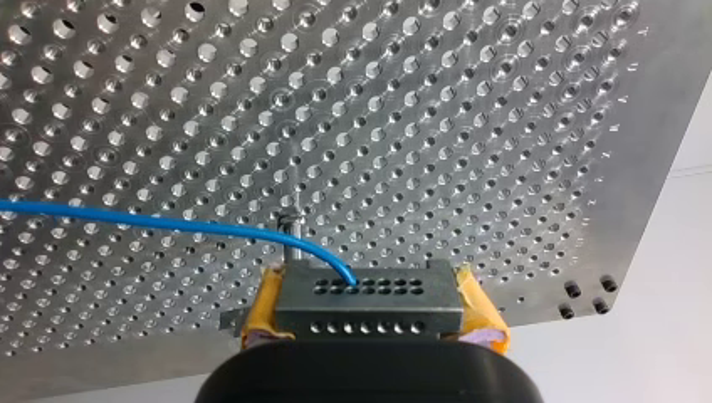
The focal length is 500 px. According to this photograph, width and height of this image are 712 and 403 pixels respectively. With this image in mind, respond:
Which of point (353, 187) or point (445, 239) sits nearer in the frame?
point (353, 187)

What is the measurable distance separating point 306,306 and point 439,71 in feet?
0.631

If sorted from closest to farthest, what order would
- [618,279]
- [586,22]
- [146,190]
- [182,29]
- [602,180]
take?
[182,29]
[586,22]
[146,190]
[602,180]
[618,279]

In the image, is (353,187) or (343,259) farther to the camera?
(343,259)

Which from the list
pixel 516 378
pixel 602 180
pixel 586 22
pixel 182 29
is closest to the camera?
pixel 516 378

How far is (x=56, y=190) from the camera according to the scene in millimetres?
293

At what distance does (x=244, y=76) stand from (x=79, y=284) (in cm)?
19.9

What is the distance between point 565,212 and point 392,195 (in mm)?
125

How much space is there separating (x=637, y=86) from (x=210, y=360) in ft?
1.203

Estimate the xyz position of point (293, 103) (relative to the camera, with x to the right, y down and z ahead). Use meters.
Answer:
(-0.035, -0.060, 0.270)

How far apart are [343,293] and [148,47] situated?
0.187 metres

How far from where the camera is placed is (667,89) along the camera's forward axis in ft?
0.959

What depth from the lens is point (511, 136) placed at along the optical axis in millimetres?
302

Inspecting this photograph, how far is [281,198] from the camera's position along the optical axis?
0.314 meters

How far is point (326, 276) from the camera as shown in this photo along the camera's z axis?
121mm

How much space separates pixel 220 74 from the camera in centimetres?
25.5

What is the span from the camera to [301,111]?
10.82 inches

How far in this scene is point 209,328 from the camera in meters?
0.392

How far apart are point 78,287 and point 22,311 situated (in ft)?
0.156

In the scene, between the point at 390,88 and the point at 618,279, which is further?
the point at 618,279

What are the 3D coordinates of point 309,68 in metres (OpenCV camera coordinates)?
(-0.025, -0.075, 0.258)

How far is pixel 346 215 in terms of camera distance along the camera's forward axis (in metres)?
0.330

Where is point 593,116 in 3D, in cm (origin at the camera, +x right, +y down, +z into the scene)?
(13.9, -5.8, 29.9)
